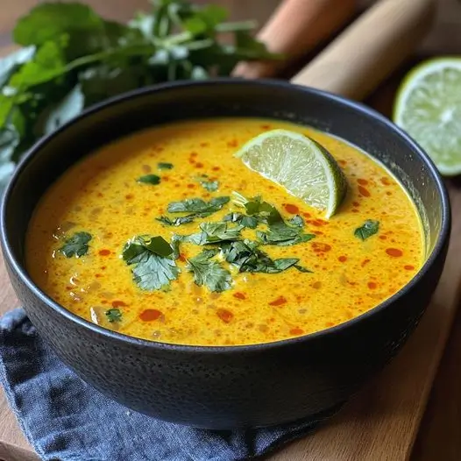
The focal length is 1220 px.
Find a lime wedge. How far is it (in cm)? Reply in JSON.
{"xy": [297, 167], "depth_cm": 45.2}
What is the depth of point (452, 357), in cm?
47.7
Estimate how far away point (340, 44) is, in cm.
56.6
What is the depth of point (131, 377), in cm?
37.2
